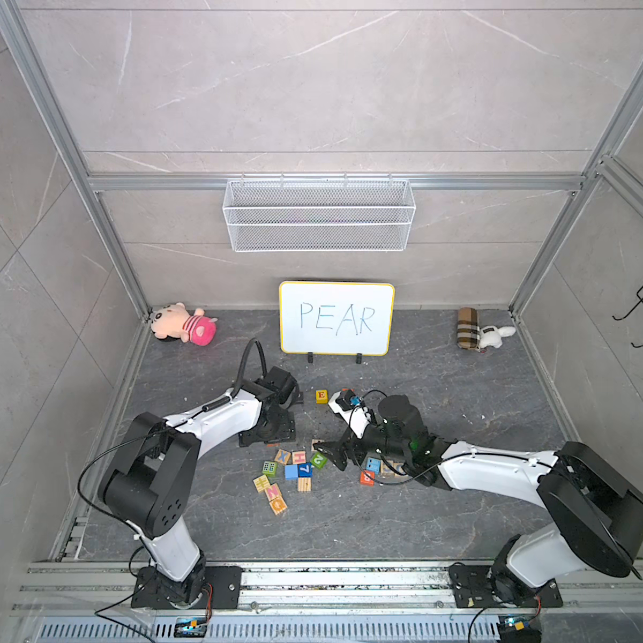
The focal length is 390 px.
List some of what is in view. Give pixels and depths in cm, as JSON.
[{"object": "orange wooden block", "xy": [278, 505], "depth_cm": 84.2}, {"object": "aluminium base rail", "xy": [50, 588], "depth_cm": 76.4}, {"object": "yellow framed whiteboard", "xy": [340, 318], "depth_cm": 105.0}, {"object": "white wire mesh basket", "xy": [254, 222], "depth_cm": 95.6}, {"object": "pink striped plush pig", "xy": [169, 322], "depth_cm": 110.7}, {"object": "plaid white plush toy", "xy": [470, 336], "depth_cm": 111.9}]
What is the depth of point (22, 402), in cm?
75.7
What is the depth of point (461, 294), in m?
1.24
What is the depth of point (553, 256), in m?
1.09
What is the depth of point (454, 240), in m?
1.08
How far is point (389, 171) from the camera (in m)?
0.93
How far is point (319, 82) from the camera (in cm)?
78.6
